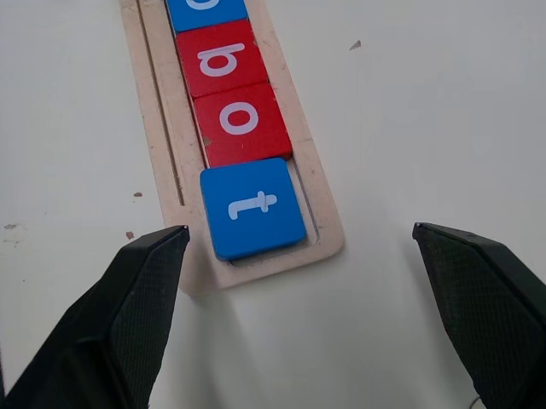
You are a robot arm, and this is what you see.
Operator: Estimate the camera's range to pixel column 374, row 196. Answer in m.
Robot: 0.131
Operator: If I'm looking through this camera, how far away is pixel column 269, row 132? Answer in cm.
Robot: 12.3
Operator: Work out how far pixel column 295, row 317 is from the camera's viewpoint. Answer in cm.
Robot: 11.8
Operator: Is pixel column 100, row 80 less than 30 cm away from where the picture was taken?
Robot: Yes.
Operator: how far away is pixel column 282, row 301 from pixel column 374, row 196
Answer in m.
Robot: 0.054
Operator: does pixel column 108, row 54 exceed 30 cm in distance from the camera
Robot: No.
